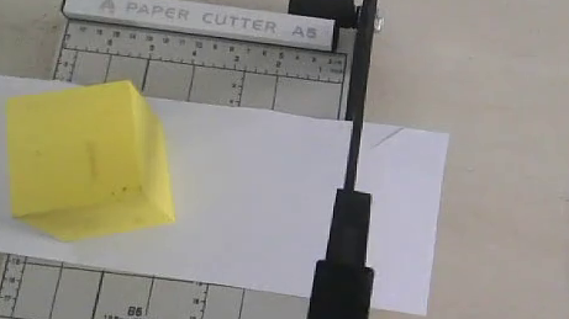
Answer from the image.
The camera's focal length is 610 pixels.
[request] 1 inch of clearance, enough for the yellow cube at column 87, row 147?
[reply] no
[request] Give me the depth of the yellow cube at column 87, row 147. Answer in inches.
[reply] It's 11.4 inches away.
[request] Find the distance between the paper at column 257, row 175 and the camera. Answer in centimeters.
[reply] 35.0 centimeters from the camera.
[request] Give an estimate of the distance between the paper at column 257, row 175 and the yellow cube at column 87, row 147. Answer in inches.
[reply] About 3.7 inches, straight-line.
